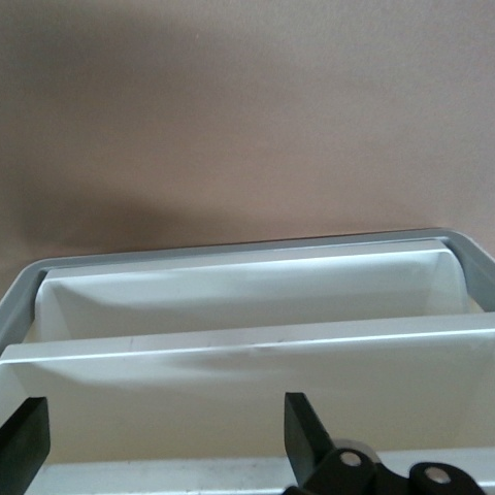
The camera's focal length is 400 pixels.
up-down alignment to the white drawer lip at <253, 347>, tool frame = Up: 1.4 centimetres
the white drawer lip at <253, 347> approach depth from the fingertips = 3.1 centimetres
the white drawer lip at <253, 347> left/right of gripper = Right
